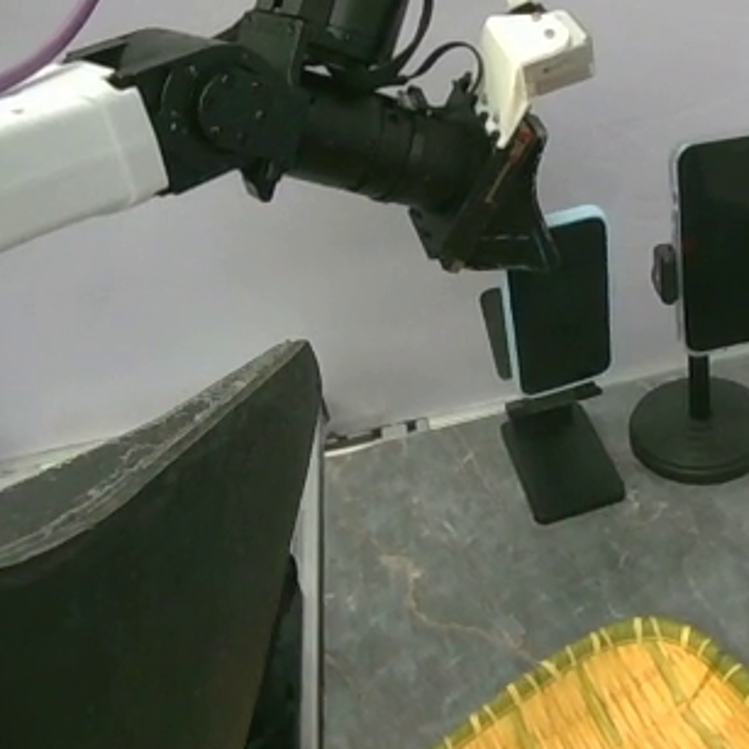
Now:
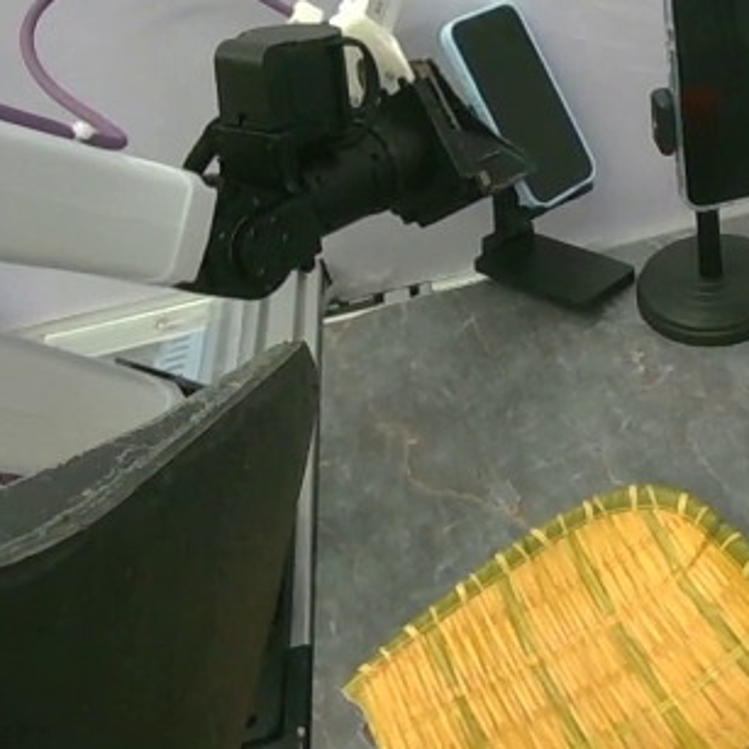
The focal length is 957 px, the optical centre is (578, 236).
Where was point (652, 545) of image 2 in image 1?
[656, 676]
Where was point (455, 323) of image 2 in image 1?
[454, 459]
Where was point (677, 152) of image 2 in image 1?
[677, 301]
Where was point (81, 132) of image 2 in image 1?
moved
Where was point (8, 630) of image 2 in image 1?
on the gripper
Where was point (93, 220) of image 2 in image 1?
moved
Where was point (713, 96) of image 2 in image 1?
[712, 252]
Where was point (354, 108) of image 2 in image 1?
moved
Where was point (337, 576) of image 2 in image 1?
[345, 710]
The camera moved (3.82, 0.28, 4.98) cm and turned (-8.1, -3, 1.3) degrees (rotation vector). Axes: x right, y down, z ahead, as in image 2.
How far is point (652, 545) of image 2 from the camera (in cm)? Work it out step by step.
Same point in image 1: (656, 676)
Lens distortion: small
Without the rotation = (656, 676) rotated by (8.1, 3, -1.3) degrees = (709, 521)
Shift in x = 709 − 652 = 57 px
Pixels from centre = 709 − 578 = 131 px
Depth = (focal length × move right − pixels from centre × move ahead) ÷ shift = (957 × 3.82 − 131 × 4.98) ÷ 57 = (3655.74 − 652.38) ÷ 57 = 3003.36 ÷ 57 = 52.7 cm
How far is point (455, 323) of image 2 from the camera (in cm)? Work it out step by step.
Same point in image 1: (454, 459)
Lens distortion: small
Without the rotation = (454, 459) rotated by (8.1, 3, -1.3) degrees = (510, 321)
Shift in x = 510 − 455 = 55 px
Pixels from centre = 510 − 578 = -68 px
Depth = (focal length × move right − pixels from centre × move ahead) ÷ shift = (957 × 3.82 − (-68) × 4.98) ÷ 55 = (3655.74 − (-338.64)) ÷ 55 = 3994.38 ÷ 55 = 72.6 cm
